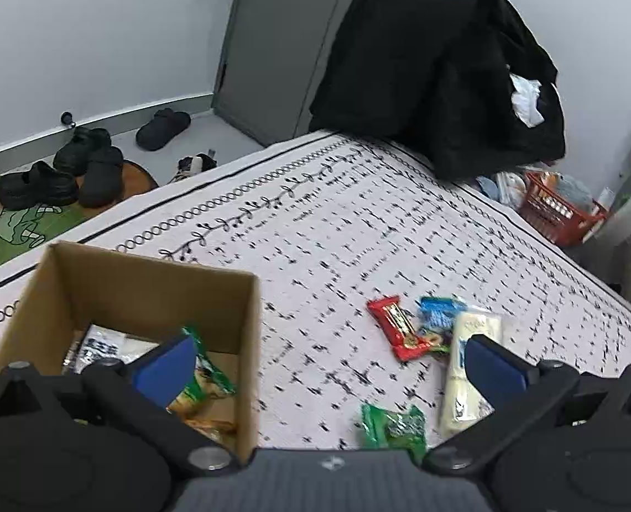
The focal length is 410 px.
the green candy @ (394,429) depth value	27.5 cm
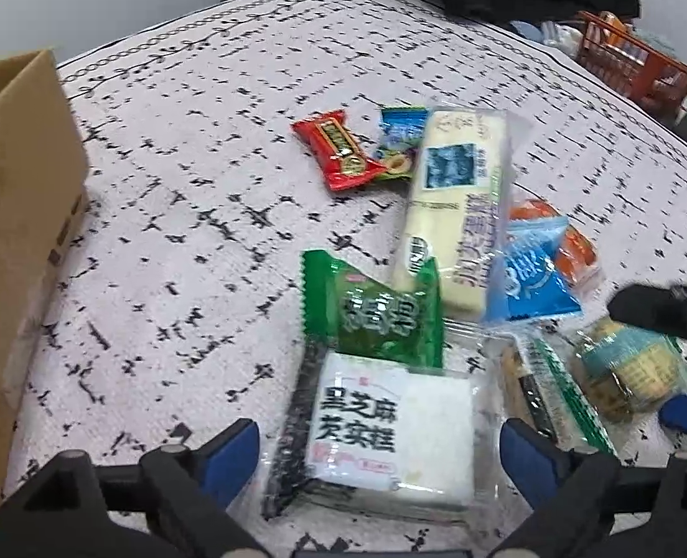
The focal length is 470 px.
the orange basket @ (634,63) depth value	40.3 cm
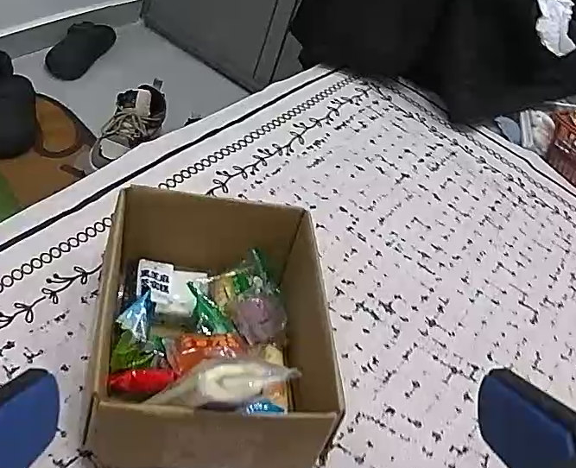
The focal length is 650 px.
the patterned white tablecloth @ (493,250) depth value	68.8 cm
